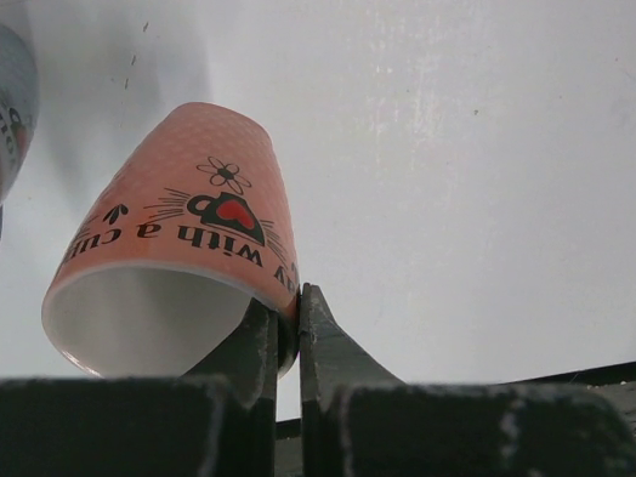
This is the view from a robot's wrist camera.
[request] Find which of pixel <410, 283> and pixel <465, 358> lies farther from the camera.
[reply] pixel <465, 358>
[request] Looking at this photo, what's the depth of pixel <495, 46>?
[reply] 23.6 centimeters
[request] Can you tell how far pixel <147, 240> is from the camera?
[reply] 11.0 centimeters
